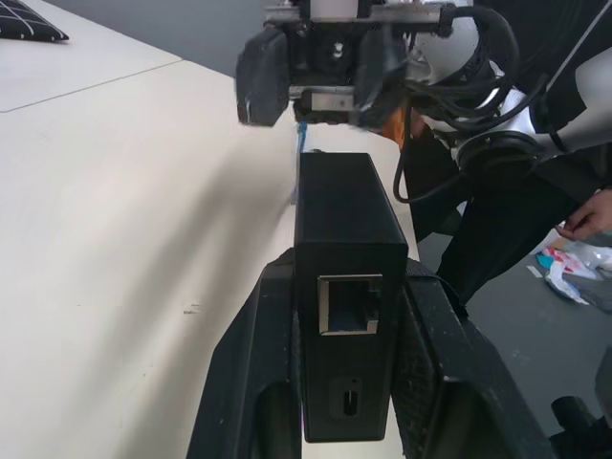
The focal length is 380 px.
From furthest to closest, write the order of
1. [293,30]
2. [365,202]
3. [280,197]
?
[280,197]
[293,30]
[365,202]

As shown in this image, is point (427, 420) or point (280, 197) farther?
point (280, 197)

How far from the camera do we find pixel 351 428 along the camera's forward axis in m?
0.085

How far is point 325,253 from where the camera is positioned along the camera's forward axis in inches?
2.74

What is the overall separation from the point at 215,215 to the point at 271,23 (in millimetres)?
168

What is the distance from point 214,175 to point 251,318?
0.284 meters

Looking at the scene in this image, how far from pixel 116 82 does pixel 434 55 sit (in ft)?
1.167

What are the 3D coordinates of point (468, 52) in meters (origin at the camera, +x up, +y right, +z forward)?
(0.120, 0.108, 0.249)

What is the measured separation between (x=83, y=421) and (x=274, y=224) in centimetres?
18.7

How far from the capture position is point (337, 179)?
0.096 meters

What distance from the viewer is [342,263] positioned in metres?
0.070

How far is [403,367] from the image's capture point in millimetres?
73

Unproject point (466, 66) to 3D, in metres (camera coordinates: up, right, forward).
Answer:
(0.113, 0.109, 0.254)

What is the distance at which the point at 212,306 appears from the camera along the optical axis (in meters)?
0.216

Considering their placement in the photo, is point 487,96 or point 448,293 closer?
point 448,293

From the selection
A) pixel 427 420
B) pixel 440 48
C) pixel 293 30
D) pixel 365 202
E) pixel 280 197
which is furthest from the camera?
pixel 280 197

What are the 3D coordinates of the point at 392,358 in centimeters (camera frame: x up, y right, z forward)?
(-2.6, 1.8, 7.7)

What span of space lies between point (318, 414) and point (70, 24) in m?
0.659

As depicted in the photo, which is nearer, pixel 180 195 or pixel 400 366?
pixel 400 366

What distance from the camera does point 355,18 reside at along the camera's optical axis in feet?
0.462

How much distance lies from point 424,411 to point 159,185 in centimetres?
27.5

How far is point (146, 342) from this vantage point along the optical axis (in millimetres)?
184

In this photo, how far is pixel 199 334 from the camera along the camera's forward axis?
0.199 meters
